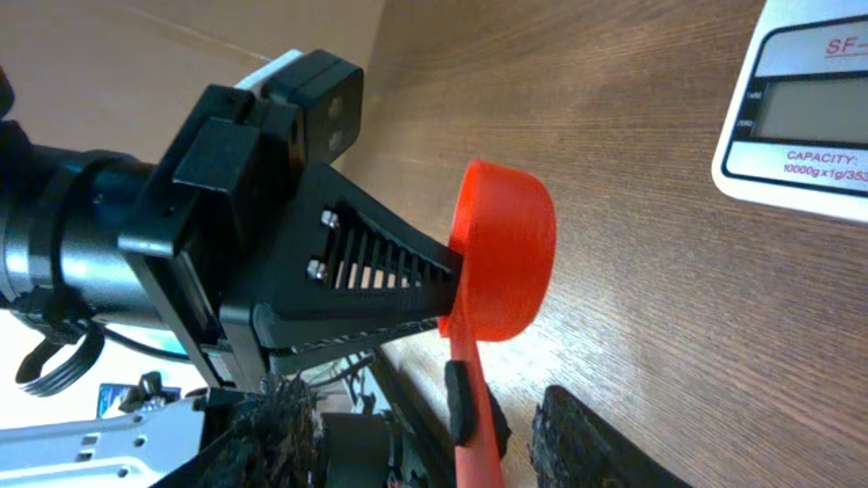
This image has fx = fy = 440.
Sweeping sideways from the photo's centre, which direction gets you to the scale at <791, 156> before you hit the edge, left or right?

right

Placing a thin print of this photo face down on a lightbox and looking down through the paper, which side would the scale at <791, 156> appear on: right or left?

left

